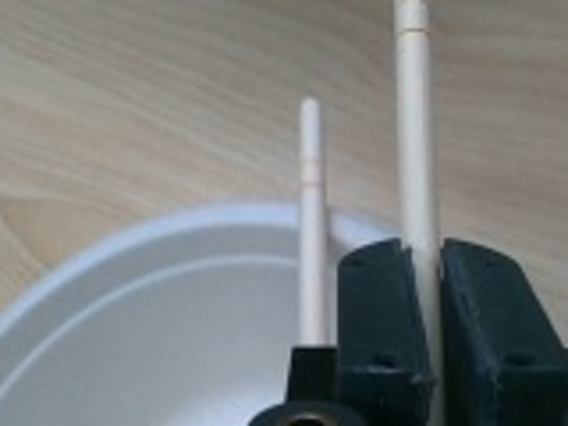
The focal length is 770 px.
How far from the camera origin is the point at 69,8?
1.063 ft

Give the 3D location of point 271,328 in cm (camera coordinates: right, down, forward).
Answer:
(-0.2, 2.6, 17.5)

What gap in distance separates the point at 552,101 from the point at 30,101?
0.615ft

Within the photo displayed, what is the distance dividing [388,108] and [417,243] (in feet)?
0.42

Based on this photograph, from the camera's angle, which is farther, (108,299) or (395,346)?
(108,299)

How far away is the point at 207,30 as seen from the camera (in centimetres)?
28.7

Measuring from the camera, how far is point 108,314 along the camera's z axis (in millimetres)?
171

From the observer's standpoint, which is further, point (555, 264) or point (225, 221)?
point (555, 264)

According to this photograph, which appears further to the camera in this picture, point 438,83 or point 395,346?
point 438,83

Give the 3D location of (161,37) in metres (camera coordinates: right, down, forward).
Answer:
(-0.044, -0.064, 0.293)

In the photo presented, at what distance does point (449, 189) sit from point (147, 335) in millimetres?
91

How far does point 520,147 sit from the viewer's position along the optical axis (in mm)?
212

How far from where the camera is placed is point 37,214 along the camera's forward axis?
258 millimetres

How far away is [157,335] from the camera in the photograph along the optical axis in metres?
0.18

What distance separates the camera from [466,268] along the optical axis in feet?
0.33

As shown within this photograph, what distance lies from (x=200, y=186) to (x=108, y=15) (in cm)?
10.6

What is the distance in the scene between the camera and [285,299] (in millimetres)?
170

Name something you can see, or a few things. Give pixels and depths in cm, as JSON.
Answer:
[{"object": "bowl", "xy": [69, 417], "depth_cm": 17.3}]
